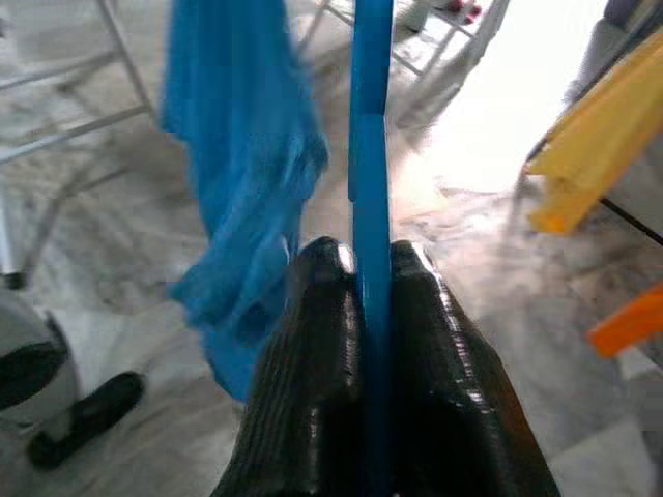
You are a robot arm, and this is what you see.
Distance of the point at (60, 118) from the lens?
About 103.8 centimetres.
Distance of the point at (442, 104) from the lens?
About 133.0 centimetres.
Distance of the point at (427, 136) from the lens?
About 123.1 centimetres.
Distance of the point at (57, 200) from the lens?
About 92.2 centimetres.
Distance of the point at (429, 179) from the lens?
About 113.6 centimetres.
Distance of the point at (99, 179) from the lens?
About 96.4 centimetres.
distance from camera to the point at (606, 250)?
Its depth is about 109.0 centimetres.
